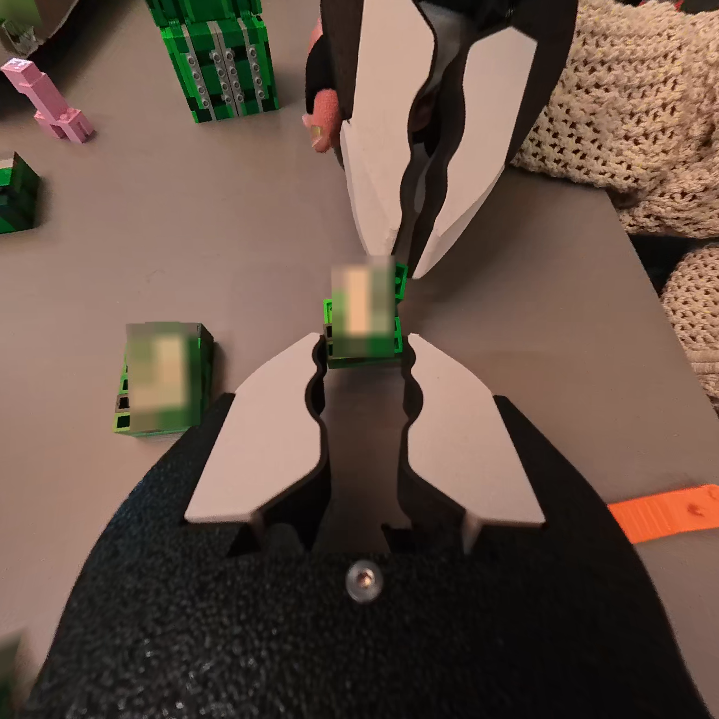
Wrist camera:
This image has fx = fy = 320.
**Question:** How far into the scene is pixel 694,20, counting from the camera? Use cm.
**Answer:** 19.3 centimetres

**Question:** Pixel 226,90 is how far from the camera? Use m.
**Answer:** 0.231 metres

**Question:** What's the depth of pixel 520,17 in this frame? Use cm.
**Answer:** 11.4 centimetres

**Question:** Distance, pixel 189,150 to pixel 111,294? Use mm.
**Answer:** 127 millimetres

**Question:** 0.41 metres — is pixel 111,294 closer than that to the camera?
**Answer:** Yes

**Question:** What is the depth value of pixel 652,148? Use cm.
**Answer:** 21.1 centimetres

